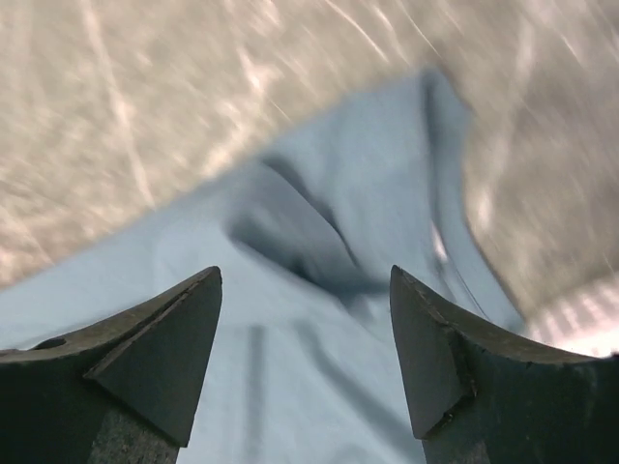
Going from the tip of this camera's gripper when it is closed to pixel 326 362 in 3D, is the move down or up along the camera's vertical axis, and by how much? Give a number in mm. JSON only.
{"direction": "down", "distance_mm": 88}

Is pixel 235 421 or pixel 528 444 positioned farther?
pixel 235 421

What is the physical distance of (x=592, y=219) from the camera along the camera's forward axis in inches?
9.10

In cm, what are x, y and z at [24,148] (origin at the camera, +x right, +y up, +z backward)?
(-26.1, 7.3, -33.4)

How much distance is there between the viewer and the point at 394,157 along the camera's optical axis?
25.3cm

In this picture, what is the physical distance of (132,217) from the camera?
32.1 cm

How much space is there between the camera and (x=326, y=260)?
28.1 cm

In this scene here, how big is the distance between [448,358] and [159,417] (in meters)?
0.070

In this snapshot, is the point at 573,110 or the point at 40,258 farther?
the point at 40,258

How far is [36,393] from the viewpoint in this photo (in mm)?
53

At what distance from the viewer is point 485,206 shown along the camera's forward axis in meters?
0.246

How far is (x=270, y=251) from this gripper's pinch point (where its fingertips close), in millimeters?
129

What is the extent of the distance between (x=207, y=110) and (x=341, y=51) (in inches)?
4.20

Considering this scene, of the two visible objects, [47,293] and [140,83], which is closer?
[140,83]

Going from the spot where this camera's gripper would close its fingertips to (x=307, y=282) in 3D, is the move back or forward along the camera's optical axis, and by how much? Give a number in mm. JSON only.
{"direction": "forward", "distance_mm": 132}

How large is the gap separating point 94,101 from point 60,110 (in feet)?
0.121

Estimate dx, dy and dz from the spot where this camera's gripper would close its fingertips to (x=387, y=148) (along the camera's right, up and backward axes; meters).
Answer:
(0.052, 0.073, -0.103)

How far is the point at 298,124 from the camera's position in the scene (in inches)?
10.42

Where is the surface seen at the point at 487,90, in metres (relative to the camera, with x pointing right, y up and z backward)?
(0.104, 0.085, -0.229)

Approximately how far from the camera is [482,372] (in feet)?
0.210

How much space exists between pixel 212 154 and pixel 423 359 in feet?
0.771

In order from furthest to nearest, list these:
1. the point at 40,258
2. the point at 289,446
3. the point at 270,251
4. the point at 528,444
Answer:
the point at 40,258, the point at 289,446, the point at 270,251, the point at 528,444

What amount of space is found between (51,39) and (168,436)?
33.8cm

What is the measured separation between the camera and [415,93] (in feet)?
0.789

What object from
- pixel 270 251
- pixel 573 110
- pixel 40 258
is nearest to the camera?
pixel 573 110

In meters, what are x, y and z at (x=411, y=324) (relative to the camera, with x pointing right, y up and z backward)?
(0.028, -0.028, -0.111)

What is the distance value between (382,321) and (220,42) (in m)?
0.233
